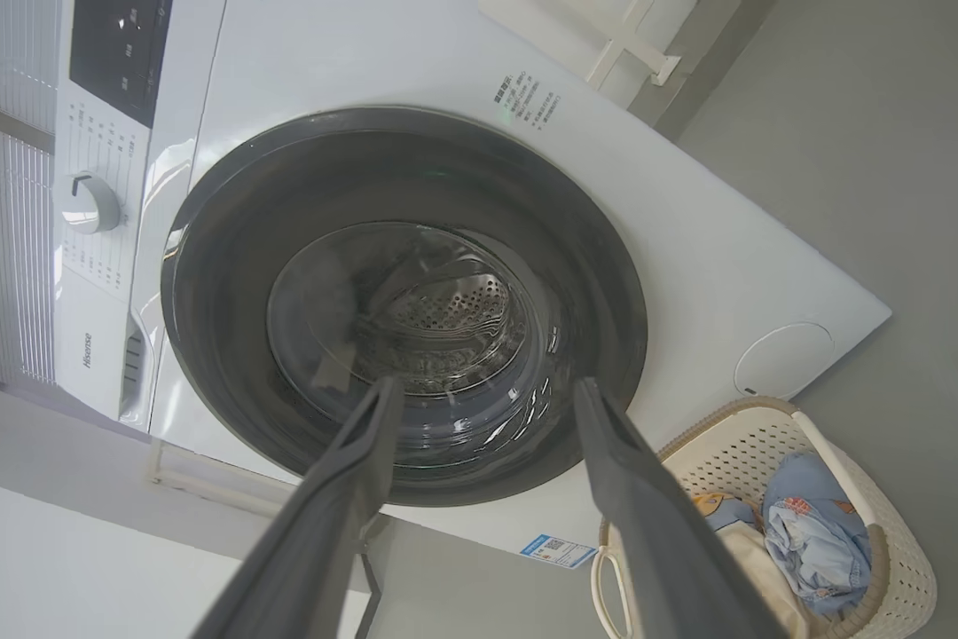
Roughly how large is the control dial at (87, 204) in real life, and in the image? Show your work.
True size: about 5.3 cm
Opposite edges: (81, 172), (93, 232)
Size in the image = sqrt((93 - 81)^2 + (232 - 172)^2) = 61 px
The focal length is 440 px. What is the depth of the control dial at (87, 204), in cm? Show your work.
Distance = focal length * true size / size in the image = 440 * 5.3 / 61 = 38.2 cm
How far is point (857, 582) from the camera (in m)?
0.341
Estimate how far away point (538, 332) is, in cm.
47.1
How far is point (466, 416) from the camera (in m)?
0.576
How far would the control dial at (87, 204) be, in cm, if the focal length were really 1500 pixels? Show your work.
Distance = focal length * true size / size in the image = 1500 * 5.3 / 61 = 130.3 cm
